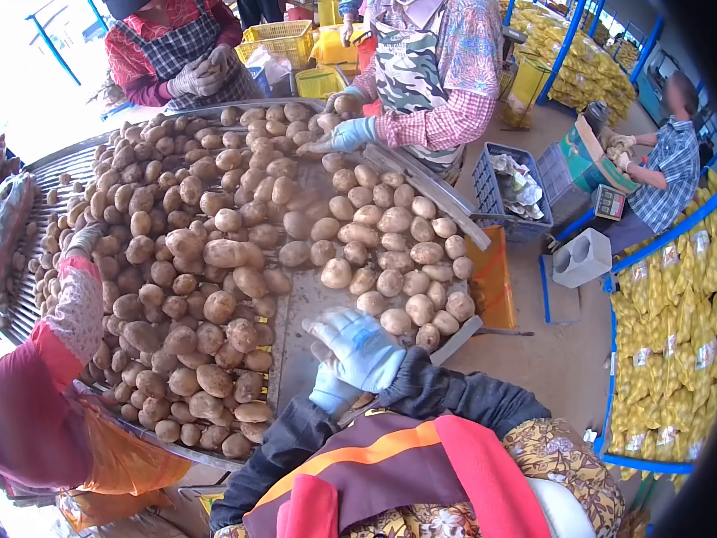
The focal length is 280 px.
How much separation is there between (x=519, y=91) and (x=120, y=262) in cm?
228.5

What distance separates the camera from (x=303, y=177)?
26.06 inches

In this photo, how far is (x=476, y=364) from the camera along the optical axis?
1.229m

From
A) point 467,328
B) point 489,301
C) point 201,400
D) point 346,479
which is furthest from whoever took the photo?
point 489,301

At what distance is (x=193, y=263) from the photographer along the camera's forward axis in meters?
0.496

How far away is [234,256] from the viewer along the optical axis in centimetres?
49.3

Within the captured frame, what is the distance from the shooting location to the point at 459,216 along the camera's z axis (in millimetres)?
628

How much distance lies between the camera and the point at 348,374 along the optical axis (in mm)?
329

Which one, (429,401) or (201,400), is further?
(201,400)

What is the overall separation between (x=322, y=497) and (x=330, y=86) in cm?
132.3

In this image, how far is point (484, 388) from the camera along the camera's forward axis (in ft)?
1.017

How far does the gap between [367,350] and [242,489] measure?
0.839ft

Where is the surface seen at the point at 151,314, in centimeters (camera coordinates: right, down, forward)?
(-42.8, 9.9, 45.0)

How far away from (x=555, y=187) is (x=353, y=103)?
1.168 m

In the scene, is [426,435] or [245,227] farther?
[245,227]

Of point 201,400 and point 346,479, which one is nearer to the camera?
point 346,479

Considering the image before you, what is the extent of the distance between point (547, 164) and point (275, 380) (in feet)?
5.168

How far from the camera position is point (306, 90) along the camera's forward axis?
1053mm

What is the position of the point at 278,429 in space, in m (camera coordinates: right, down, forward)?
(-0.103, 0.219, 0.315)

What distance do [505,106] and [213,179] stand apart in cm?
204.3

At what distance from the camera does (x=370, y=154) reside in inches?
26.75

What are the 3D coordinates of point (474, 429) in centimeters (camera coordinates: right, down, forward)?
(12.3, 16.1, 22.8)

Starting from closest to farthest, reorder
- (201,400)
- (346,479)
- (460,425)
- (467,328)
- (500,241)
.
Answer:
(346,479) < (460,425) < (201,400) < (467,328) < (500,241)
